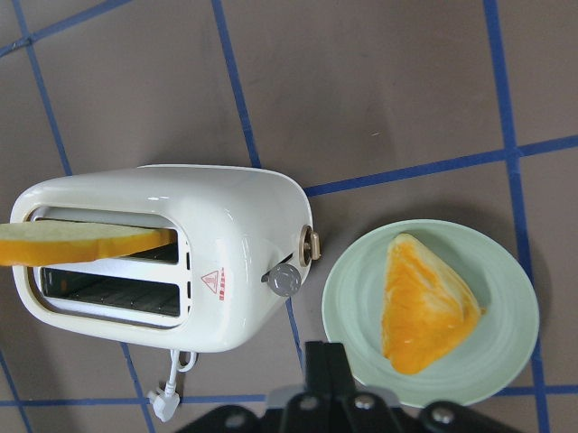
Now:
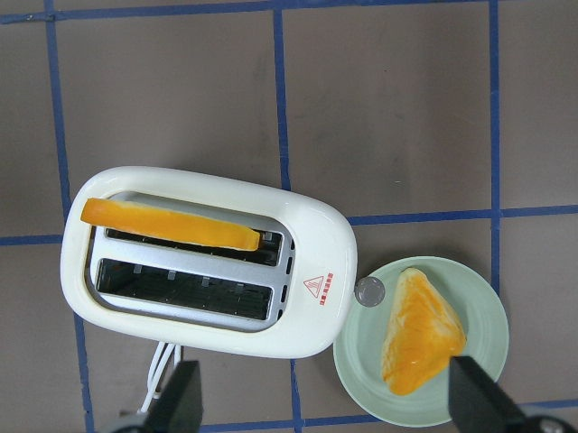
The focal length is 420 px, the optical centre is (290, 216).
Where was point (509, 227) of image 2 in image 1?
[533, 168]
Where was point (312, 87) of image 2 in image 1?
[260, 46]
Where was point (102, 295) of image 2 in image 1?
[49, 299]
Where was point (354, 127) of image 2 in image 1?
[313, 80]
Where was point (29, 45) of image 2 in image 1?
[20, 71]
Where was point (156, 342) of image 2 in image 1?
hidden
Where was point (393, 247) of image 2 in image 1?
[382, 211]
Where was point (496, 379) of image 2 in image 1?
[529, 358]
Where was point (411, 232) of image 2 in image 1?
[401, 191]
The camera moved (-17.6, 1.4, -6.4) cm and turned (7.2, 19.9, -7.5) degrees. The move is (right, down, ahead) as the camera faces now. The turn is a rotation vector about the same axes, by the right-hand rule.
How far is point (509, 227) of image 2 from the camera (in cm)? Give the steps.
Match in image 1: (533, 168)
Lens distortion: small
With the camera's turn undone = (533, 168) rotated by (-7.2, -19.9, 7.5) degrees = (365, 243)
Shift in x = 365 - 509 = -144 px
Pixels from centre = 365 - 290 = 75 px
Depth = (focal length × move right - pixels from centre × move ahead) / shift = (420 × (-17.6) - 75 × (-6.4)) / (-144) = (-7392 - (-480)) / (-144) = -6912 / (-144) = 48.0 cm
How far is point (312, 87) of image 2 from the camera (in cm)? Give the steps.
Match in image 1: (260, 46)
Lens distortion: small
With the camera's turn undone = (260, 46) rotated by (-7.2, -19.9, 7.5) degrees = (129, 82)
Shift in x = 129 - 312 = -183 px
Pixels from centre = 129 - 290 = -161 px
Depth = (focal length × move right - pixels from centre × move ahead) / shift = (420 × (-17.6) - (-161) × (-6.4)) / (-183) = (-7392 - 1030.4) / (-183) = -8422.4 / (-183) = 46.0 cm
